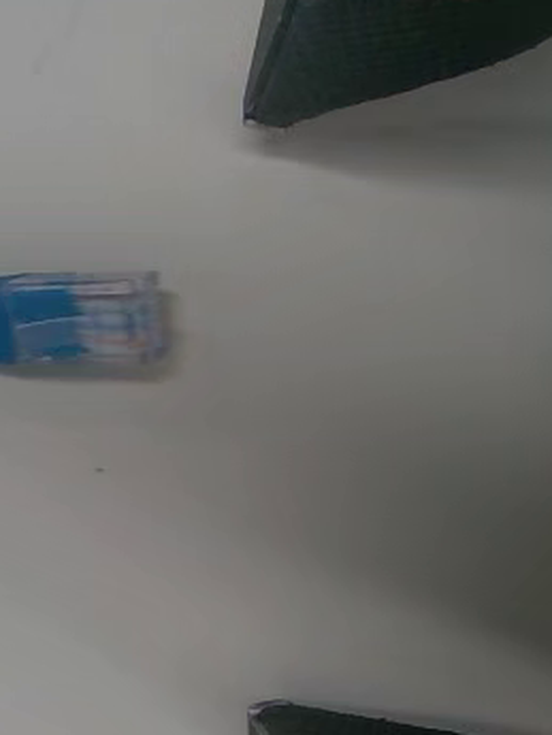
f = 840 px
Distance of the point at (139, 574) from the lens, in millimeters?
107 mm
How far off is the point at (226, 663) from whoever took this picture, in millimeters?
103 mm
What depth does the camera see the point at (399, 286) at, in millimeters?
102 mm
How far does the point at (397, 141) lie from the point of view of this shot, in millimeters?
104 mm
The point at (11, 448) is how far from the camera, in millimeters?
114 mm
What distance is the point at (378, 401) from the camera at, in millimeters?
101 mm
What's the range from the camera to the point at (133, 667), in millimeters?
106 mm
